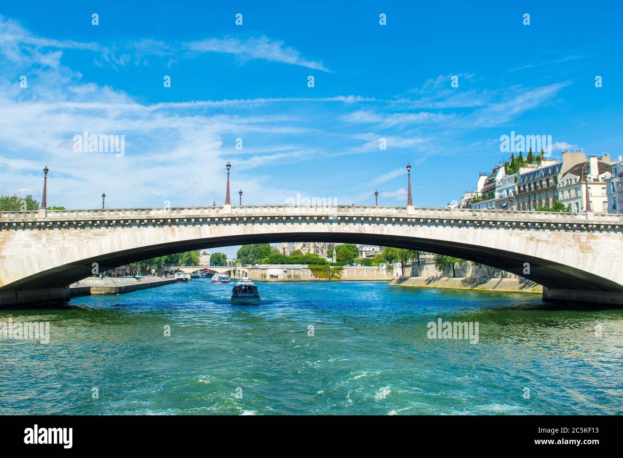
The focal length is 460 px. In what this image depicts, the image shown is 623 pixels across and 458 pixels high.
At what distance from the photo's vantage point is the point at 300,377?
1909 cm

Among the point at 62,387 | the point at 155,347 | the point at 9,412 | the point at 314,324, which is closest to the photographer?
the point at 9,412

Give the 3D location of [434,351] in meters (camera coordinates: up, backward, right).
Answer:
(-6.73, -25.31, 6.78)

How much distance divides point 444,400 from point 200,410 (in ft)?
27.4

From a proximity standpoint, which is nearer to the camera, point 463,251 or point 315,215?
point 315,215

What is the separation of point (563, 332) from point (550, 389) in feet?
55.7

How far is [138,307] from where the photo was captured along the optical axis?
51.9m

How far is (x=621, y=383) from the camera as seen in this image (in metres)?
18.9

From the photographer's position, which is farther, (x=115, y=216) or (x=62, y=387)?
(x=115, y=216)

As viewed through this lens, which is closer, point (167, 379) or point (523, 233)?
point (167, 379)

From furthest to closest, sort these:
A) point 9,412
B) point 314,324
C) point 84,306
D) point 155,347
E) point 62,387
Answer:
point 84,306 → point 314,324 → point 155,347 → point 62,387 → point 9,412

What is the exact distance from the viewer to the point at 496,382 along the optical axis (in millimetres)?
18828

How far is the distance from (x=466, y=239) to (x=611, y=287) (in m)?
17.2

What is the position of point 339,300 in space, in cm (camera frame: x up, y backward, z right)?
(-1042, -6744, 403)

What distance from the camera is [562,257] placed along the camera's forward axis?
43281 mm

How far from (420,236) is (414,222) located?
140cm

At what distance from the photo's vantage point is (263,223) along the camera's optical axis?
4309cm

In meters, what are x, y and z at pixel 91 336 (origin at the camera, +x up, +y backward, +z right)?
(-7.08, -30.31, -14.46)

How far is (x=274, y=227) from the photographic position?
141ft

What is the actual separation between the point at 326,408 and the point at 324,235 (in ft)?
106

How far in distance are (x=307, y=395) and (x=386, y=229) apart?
28.1 m

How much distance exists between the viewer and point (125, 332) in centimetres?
3266

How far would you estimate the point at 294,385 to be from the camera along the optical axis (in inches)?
705
